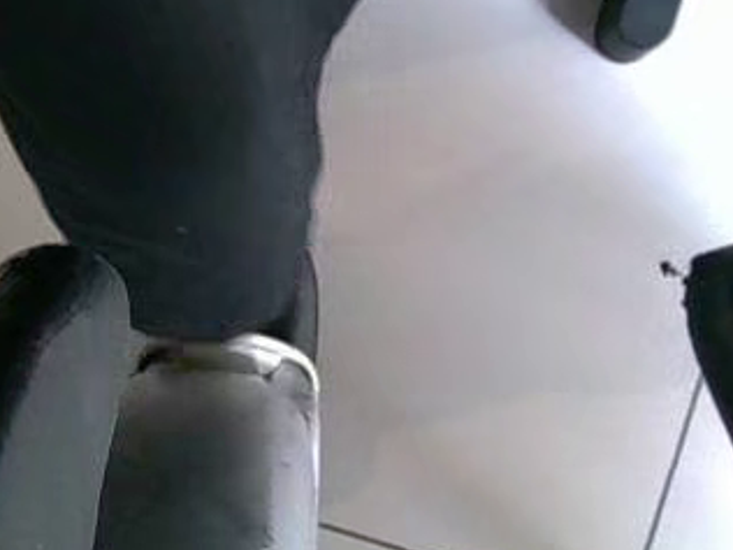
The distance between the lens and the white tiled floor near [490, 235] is 0.615 metres.
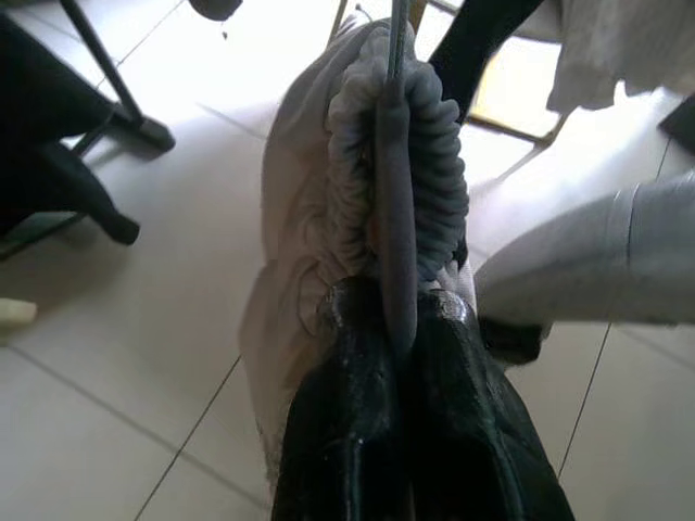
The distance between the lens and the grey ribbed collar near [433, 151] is 0.086 metres.
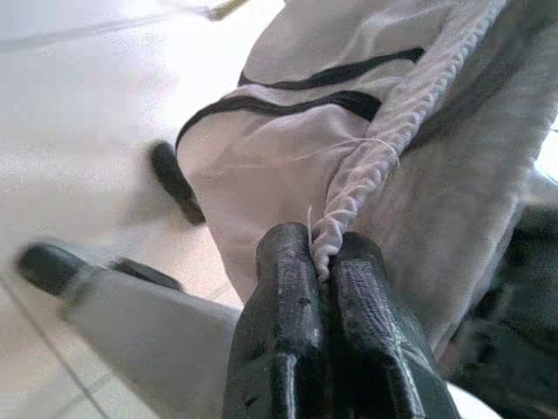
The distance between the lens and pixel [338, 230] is 0.080 metres.
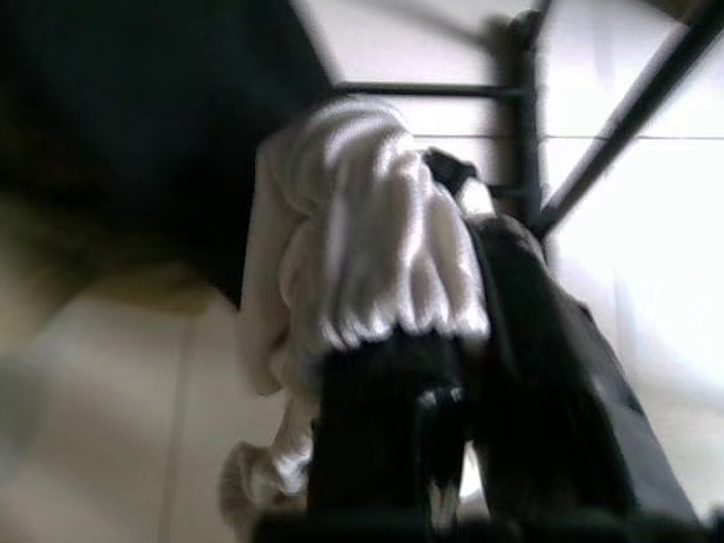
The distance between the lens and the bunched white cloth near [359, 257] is 0.068 metres.
